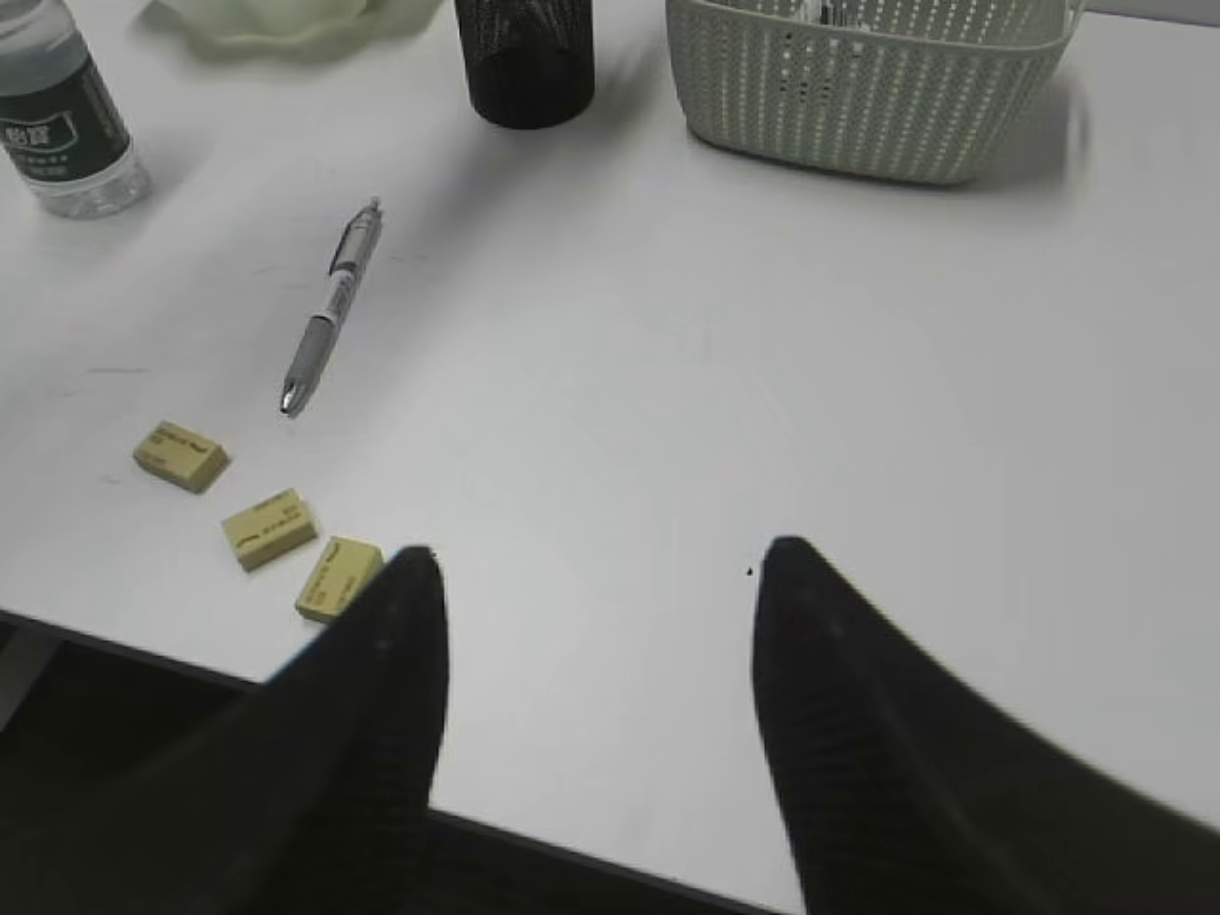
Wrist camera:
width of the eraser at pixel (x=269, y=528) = 22 mm
